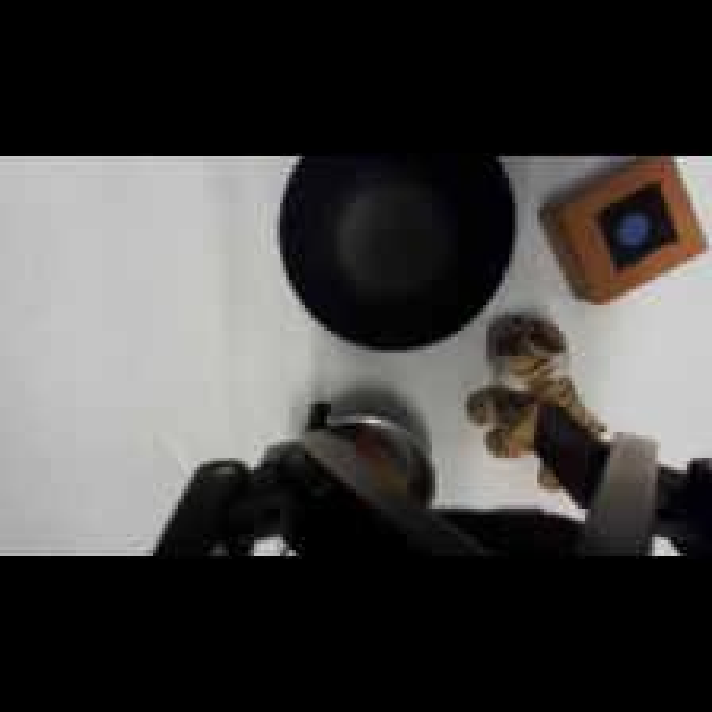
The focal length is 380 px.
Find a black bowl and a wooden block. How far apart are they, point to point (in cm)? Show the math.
Black bowl: pixel (389, 252), depth ≈ 34.7 cm
Wooden block: pixel (611, 239), depth ≈ 30.4 cm
Gap across the image ≈ 17.3 cm
Depth gap = 34.7 - 30.4 = 4.3 cm
Straight-line distance = sqrt(gap across the image^2 + depth gap^2) = sqrt(17.3^2 + 4.3^2) = 17.8 cm
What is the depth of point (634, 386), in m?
0.369
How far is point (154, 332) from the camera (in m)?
0.380
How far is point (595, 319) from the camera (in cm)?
35.5
